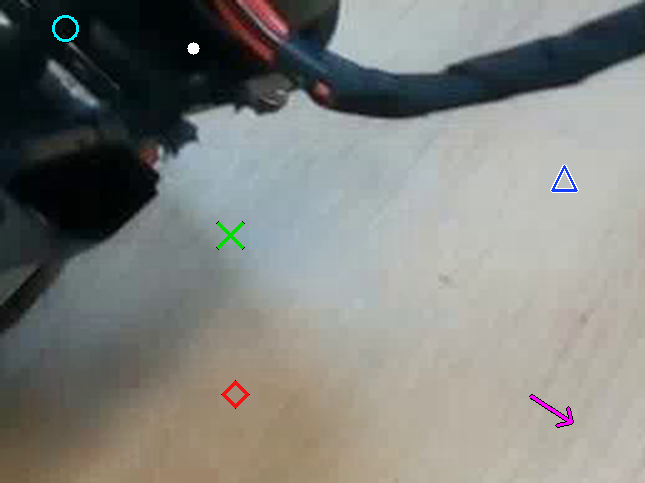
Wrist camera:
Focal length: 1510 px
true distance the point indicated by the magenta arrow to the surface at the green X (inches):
5
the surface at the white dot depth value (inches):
11
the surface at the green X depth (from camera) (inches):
20
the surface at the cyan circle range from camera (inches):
10
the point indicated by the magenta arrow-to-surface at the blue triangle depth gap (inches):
4
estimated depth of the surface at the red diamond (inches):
18
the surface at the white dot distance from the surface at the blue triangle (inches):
12
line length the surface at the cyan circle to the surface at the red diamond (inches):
8
